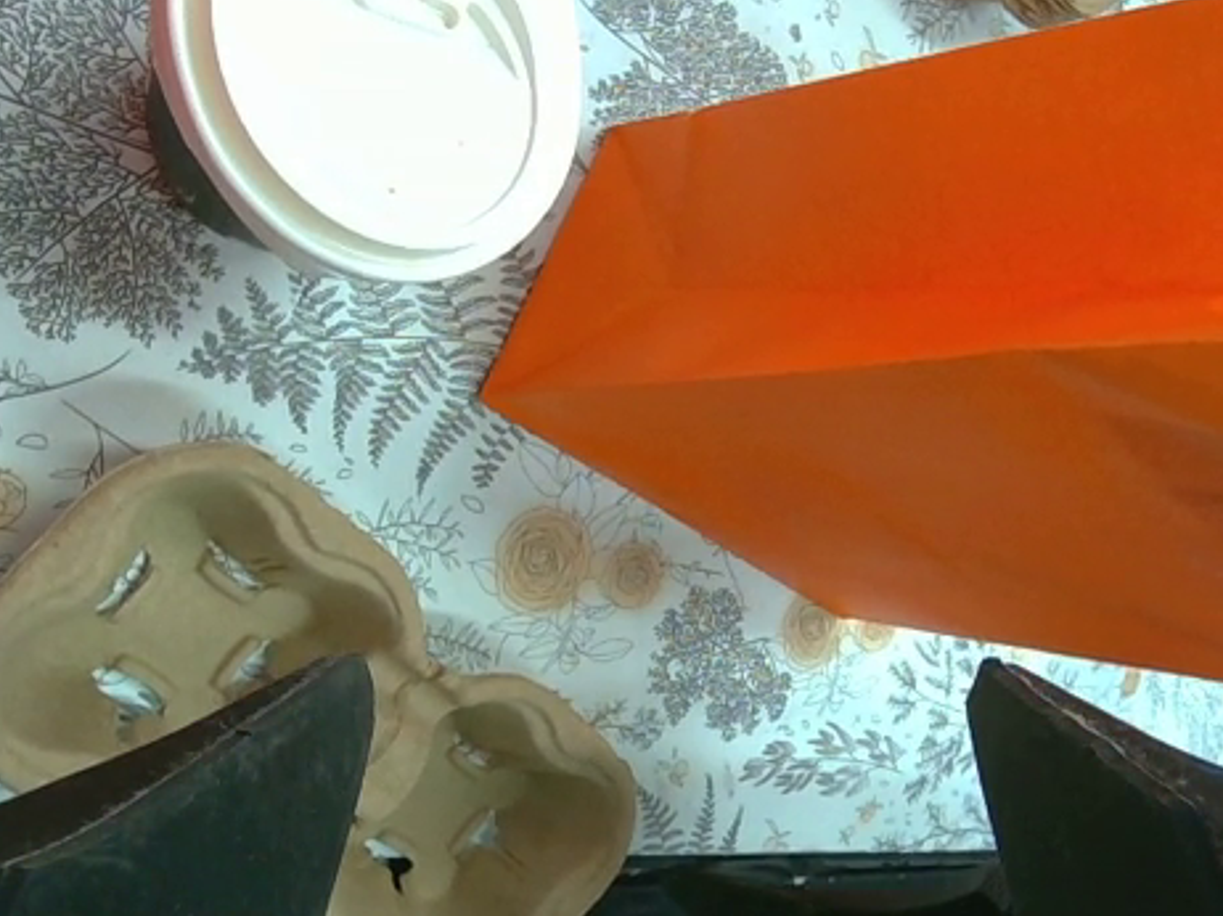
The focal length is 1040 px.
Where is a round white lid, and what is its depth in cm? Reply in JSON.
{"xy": [369, 33], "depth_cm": 20.6}
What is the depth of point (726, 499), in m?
0.36
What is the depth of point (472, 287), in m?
0.35
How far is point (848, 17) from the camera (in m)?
0.42
